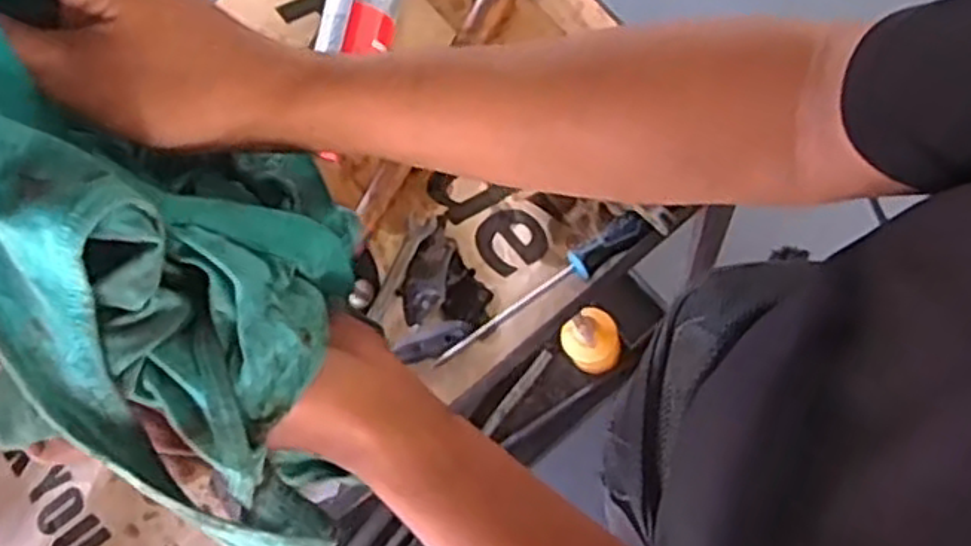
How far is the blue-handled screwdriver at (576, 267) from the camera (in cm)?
75.5
